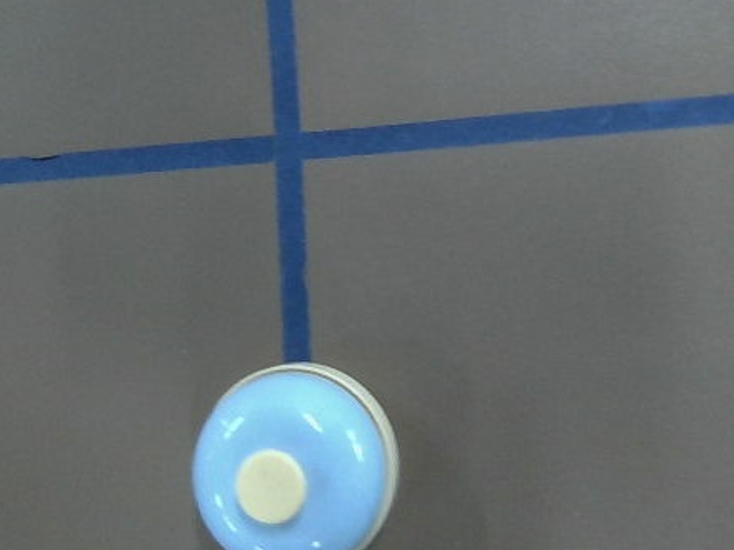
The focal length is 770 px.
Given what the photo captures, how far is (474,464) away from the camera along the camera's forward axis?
0.832 feet

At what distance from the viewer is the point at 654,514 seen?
0.244 metres

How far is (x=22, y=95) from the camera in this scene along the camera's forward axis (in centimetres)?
28.8

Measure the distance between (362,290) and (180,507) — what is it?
0.317ft

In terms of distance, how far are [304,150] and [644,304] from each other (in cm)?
12.5

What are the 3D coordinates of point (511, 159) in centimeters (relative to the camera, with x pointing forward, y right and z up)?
(25.9, 4.9, 3.9)

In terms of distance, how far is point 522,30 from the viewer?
0.262m

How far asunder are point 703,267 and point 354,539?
0.137 m

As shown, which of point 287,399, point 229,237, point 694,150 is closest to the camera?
point 287,399

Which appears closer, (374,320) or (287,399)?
(287,399)

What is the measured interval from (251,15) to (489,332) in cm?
14.3

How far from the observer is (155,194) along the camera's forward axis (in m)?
0.277

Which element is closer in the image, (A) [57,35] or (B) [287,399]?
(B) [287,399]

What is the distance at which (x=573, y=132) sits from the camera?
10.12 inches

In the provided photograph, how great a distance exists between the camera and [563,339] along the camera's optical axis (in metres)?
0.252

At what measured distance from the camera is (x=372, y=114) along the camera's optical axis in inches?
10.53

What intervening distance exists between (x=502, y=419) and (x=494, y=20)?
5.33 inches

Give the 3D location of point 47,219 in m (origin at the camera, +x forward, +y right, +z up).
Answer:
(0.282, -0.118, 0.021)

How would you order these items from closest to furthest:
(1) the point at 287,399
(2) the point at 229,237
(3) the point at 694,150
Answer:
(1) the point at 287,399
(3) the point at 694,150
(2) the point at 229,237

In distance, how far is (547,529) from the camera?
24.9 centimetres

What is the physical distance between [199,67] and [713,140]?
0.179 meters

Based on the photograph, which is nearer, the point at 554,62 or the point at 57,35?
the point at 554,62

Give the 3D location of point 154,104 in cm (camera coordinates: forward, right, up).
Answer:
(28.0, -7.9, 6.3)
